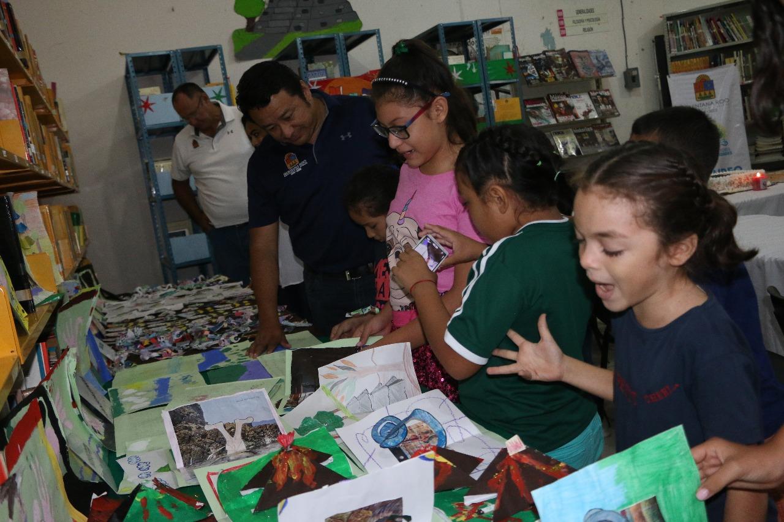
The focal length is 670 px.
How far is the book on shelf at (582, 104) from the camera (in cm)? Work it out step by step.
Edges: (579, 93), (588, 119)
Actual size ≈ 29.4 cm
Size in the image = √((588 − 579)² + (119 − 93)²) = 28 px
Distance from the camera = focal length × actual size / size in the image = 670 × 29.4 / 28 = 703.5 cm
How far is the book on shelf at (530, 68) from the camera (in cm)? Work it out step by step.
Edges: (524, 55), (533, 84)
Actual size ≈ 31.4 cm
Size in the image = √((533 − 524)² + (84 − 55)²) = 30 px
Distance from the camera = focal length × actual size / size in the image = 670 × 31.4 / 30 = 701.3 cm
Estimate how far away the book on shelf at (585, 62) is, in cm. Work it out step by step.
Edges: (577, 50), (589, 78)
Actual size ≈ 32.3 cm
Size in the image = √((589 − 577)² + (78 − 50)²) = 30 px
Distance from the camera = focal length × actual size / size in the image = 670 × 32.3 / 30 = 721.4 cm
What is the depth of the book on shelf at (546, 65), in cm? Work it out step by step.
Edges: (539, 53), (549, 82)
Actual size ≈ 31.8 cm
Size in the image = √((549 − 539)² + (82 − 53)²) = 31 px
Distance from the camera = focal length × actual size / size in the image = 670 × 31.8 / 31 = 687.3 cm
